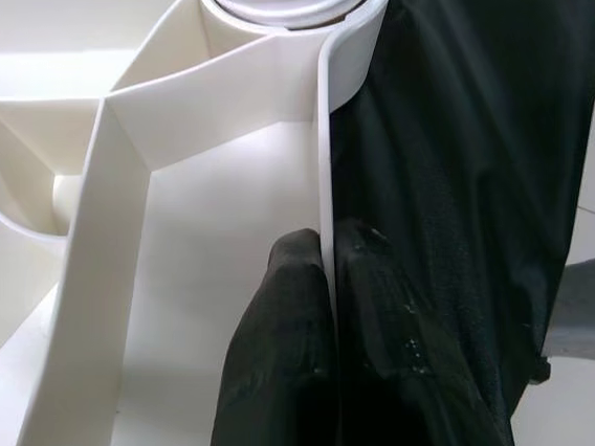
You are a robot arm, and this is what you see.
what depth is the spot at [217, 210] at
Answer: 142 mm
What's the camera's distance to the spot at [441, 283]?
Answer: 127 mm
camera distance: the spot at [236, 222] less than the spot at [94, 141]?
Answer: no
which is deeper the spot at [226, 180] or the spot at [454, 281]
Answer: the spot at [226, 180]
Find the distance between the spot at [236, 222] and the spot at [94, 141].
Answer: 49 mm
